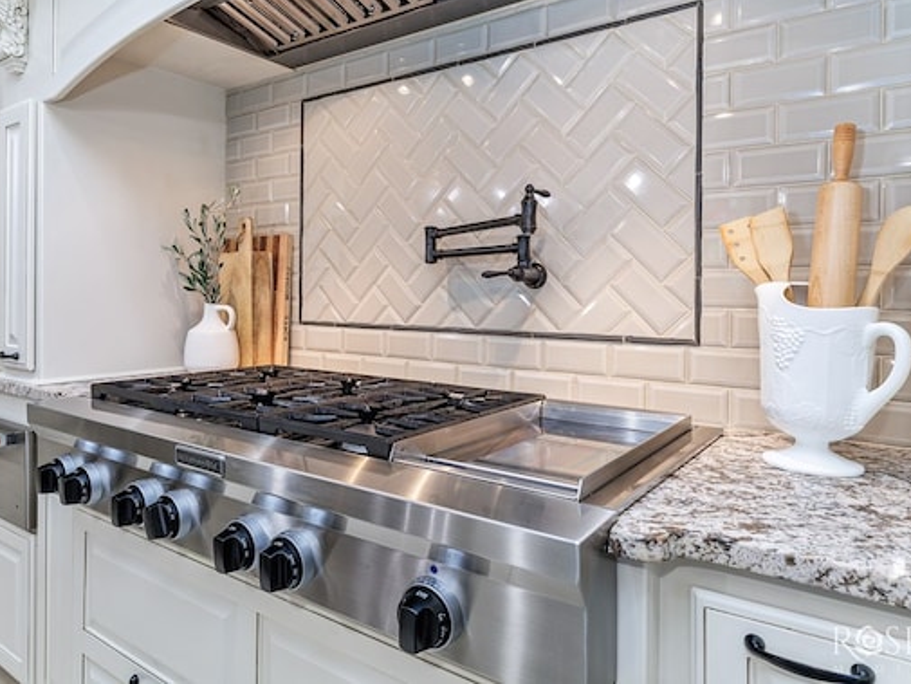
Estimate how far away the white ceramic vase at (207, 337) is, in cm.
197.2
